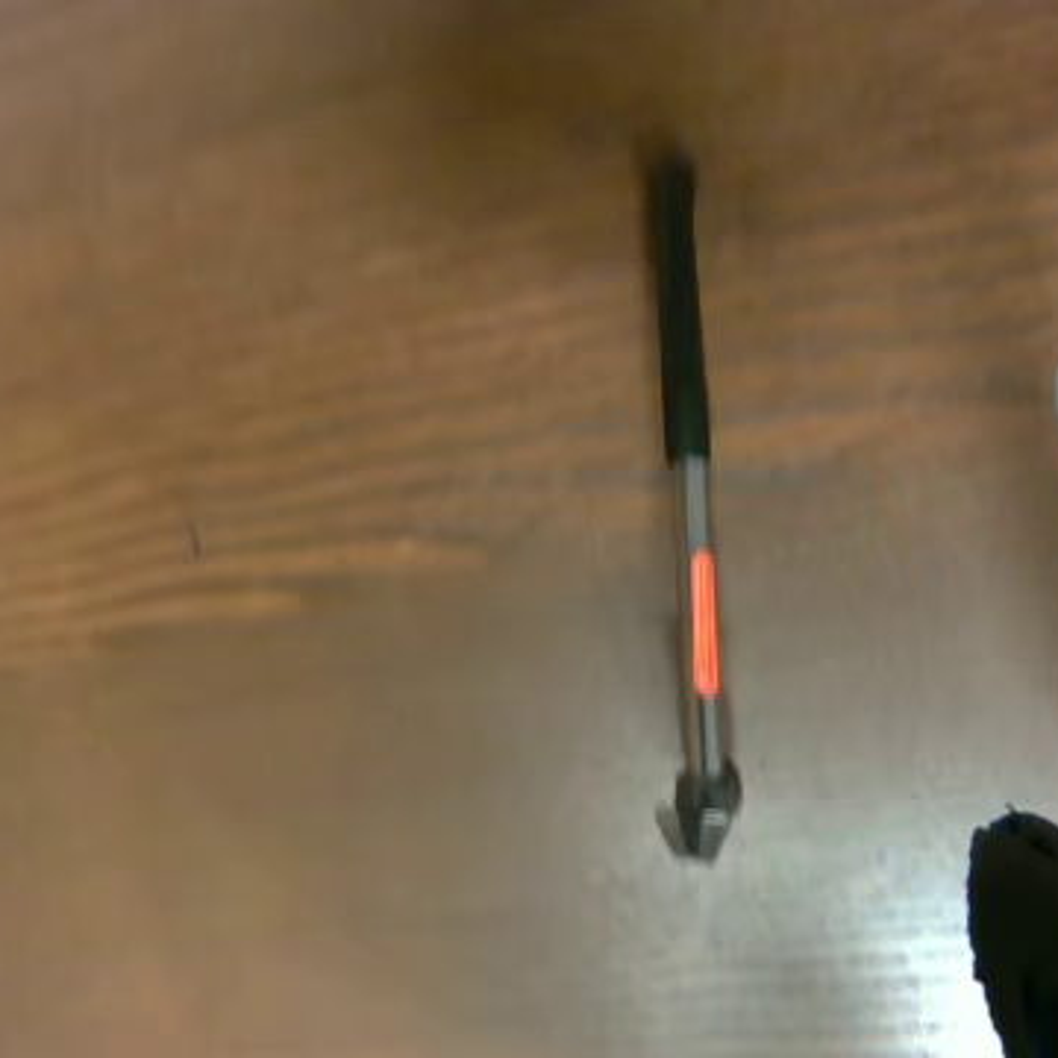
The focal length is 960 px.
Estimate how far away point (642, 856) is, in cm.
28.3
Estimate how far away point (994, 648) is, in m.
0.26
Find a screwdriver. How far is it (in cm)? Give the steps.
Position in the image: (706, 797)
Edges: (687, 162), (702, 859)
Apparent size = sqrt((702 - 687)^2 + (859 - 162)^2) = 697 px
Physical size: about 19.8 cm
Distance from the camera = focal length * physical size / apparent size = 960 * 19.8 / 697 = 27.3 cm
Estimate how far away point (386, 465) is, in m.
0.29
